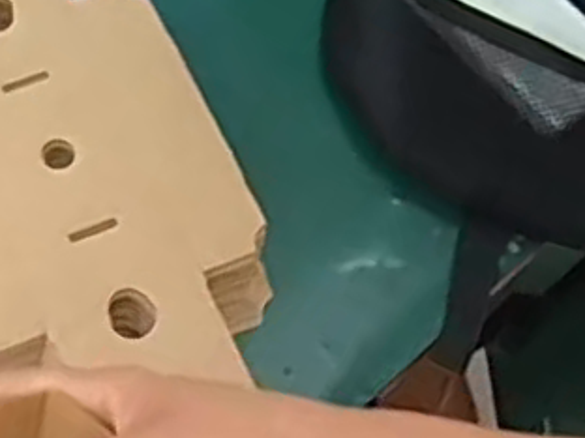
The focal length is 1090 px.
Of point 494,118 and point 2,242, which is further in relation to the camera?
point 494,118

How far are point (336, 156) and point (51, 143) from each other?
191mm

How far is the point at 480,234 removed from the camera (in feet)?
2.291

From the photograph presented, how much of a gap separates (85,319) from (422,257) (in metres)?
0.218

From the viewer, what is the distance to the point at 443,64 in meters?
0.733

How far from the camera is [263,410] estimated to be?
14.77 inches

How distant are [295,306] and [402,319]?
0.063 meters

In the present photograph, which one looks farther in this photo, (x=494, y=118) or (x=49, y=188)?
(x=494, y=118)

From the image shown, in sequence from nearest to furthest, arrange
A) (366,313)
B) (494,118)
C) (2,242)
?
(2,242) → (366,313) → (494,118)

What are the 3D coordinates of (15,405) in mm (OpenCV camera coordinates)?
(-100, 68, 384)

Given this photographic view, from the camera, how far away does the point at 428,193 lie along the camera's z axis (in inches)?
28.07

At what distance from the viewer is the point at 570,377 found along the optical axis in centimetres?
146.7

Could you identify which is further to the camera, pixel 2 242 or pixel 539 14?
pixel 539 14

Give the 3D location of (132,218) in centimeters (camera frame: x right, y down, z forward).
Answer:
(-9.2, -0.1, 62.0)

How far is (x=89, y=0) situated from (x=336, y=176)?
0.193 m

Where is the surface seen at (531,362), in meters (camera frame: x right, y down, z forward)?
(0.303, 0.186, 1.470)

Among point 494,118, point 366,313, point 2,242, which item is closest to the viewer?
point 2,242

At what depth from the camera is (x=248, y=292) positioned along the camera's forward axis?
64.6cm

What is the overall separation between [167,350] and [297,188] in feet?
0.513

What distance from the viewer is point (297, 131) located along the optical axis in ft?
2.362

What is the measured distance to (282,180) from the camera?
0.700m

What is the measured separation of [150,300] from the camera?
0.605 m

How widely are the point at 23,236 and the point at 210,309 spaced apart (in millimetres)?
115
